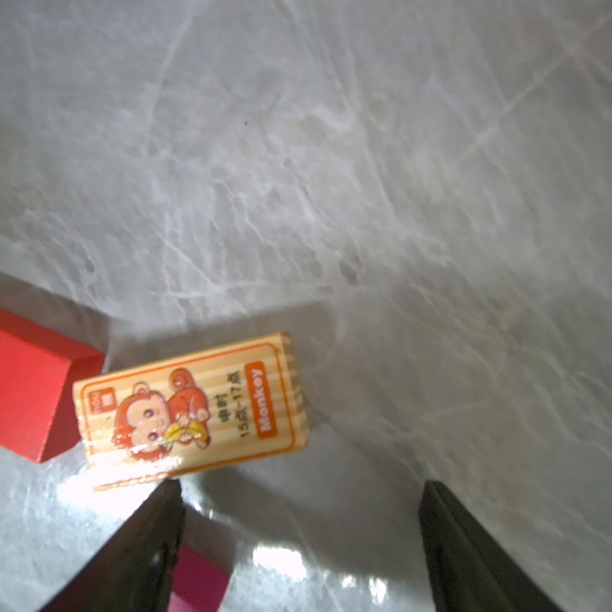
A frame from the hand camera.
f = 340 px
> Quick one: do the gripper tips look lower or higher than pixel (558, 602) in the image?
higher
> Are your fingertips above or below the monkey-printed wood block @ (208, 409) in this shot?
below
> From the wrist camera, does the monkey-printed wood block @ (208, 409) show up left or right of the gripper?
left
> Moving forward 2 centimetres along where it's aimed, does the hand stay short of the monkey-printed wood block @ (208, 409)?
no
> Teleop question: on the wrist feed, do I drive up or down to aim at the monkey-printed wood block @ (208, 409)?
up
